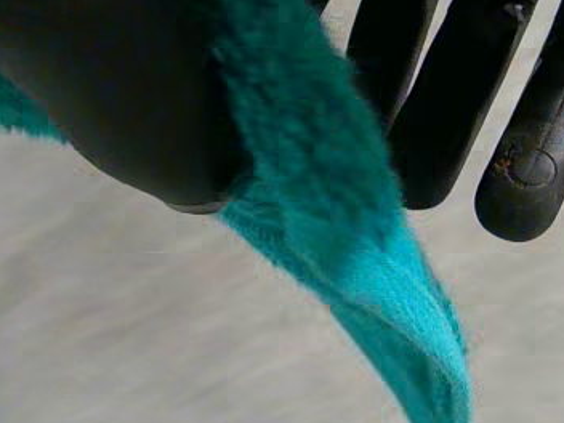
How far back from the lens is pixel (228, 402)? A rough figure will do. 55 centimetres
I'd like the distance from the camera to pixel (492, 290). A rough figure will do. 54 centimetres
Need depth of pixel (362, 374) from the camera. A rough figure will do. 55 centimetres
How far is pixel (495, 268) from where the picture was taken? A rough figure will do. 55 centimetres
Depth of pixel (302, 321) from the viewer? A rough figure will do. 56 centimetres
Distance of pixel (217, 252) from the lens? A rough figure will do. 58 centimetres
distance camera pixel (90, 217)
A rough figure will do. 60 centimetres
